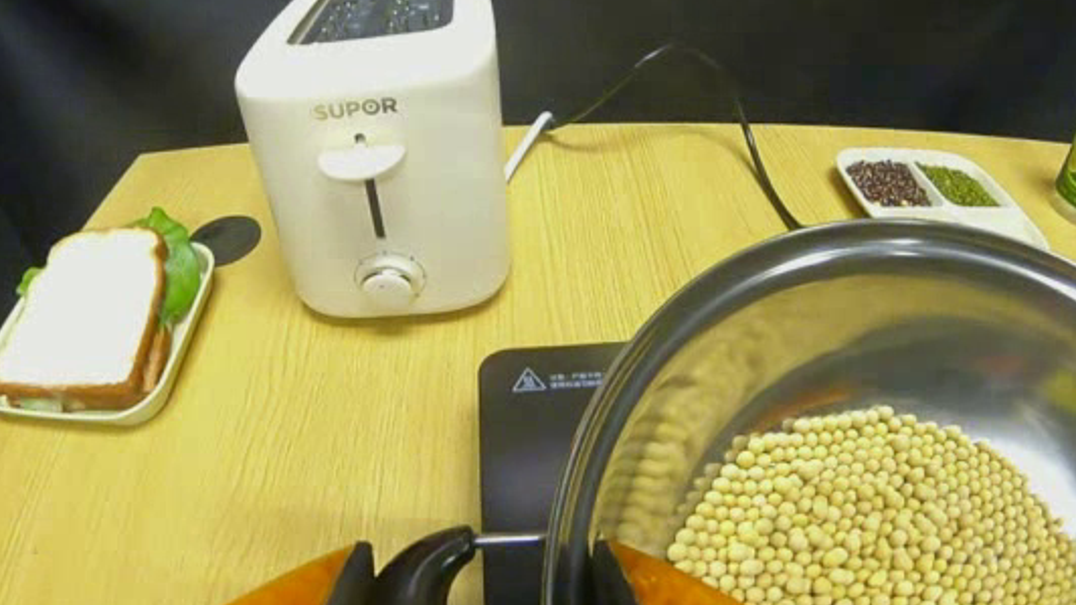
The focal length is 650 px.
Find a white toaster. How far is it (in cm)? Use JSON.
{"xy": [367, 75], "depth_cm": 23.4}
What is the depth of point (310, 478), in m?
0.25
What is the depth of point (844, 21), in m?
0.50
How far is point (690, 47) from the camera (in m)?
0.51
